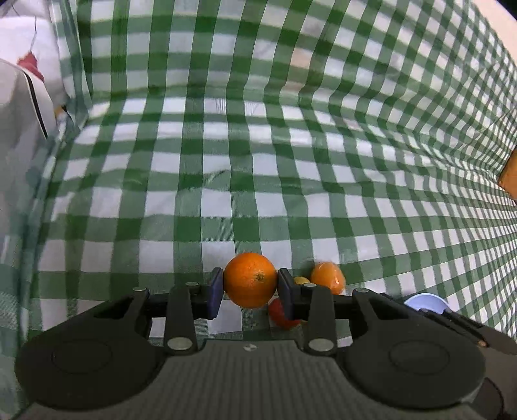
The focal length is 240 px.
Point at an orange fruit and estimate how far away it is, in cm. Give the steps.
Position in the image: (250, 274)
Opposite edges: (250, 252), (250, 308)
Size in pixels = 308 - 252 = 56 px
Real size: about 3.6 cm
Distance = focal length * real size / size in pixels = 240 * 3.6 / 56 = 15.4 cm
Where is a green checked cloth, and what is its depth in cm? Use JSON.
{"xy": [352, 133], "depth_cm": 37.3}
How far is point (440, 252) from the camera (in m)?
0.312
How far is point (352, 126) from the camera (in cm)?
38.6
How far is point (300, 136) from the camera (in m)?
0.339
